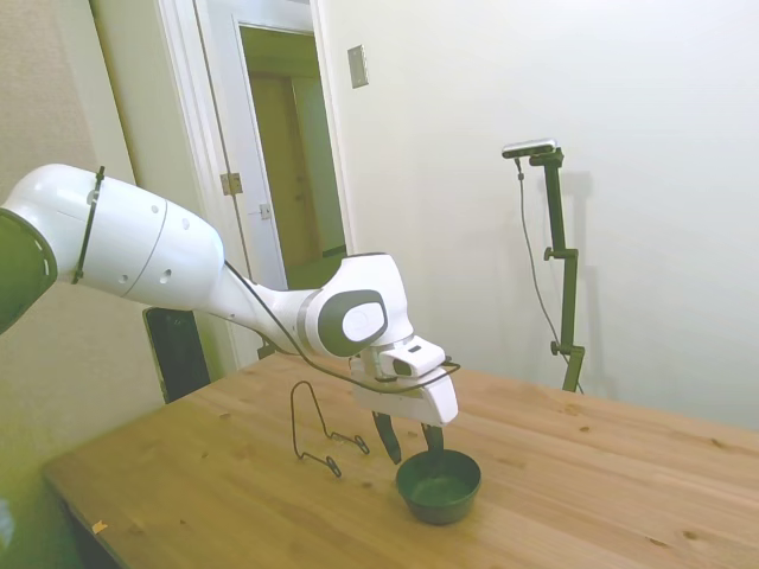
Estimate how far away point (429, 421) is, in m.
0.660
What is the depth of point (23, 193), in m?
0.392
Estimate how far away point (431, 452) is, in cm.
68.7
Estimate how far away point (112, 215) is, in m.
0.417
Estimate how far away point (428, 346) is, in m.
0.674
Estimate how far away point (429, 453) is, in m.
0.689
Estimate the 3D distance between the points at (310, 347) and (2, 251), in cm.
35.0
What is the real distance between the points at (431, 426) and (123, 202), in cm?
48.1
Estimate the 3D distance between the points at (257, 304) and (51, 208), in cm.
28.7
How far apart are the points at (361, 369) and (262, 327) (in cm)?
17.7
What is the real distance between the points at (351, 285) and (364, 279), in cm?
2.3
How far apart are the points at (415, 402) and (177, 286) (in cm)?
36.8
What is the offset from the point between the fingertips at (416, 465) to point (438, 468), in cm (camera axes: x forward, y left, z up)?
-4.0, -2.9, 1.0
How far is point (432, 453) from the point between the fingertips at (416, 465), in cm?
6.7
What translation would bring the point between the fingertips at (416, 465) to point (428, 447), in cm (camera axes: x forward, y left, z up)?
-5.0, -1.3, 4.5
